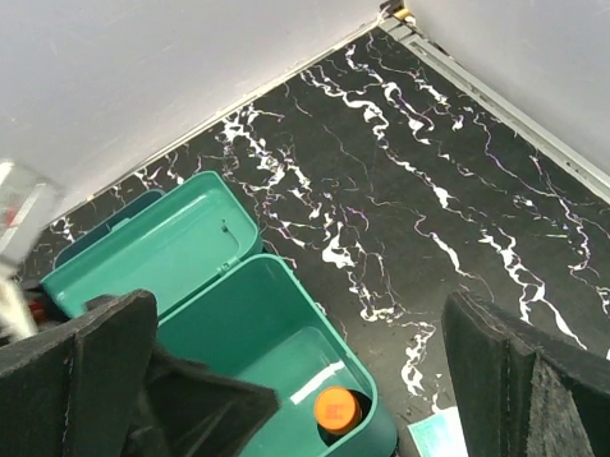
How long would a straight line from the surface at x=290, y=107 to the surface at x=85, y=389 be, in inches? I get 23.5 inches.
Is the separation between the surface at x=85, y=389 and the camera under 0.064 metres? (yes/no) No
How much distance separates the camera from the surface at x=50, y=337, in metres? Close to 0.103 metres.
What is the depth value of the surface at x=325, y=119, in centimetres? Looks like 63.5 centimetres.
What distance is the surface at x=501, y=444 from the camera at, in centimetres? The camera is 10.1 centimetres from the surface at x=501, y=444.
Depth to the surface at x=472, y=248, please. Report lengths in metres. 0.474 metres or so.
